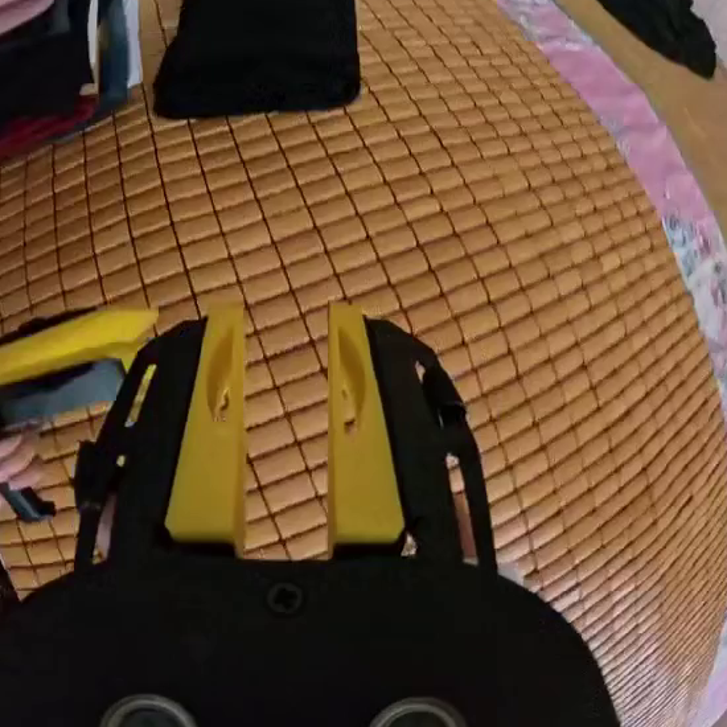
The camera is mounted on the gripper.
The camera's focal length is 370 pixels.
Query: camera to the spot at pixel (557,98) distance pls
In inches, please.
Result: About 15.0 inches.
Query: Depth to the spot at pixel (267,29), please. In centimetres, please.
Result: About 24.9 centimetres.
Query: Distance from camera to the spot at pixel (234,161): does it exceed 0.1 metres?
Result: Yes.
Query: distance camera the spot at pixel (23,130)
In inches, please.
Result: About 8.2 inches.
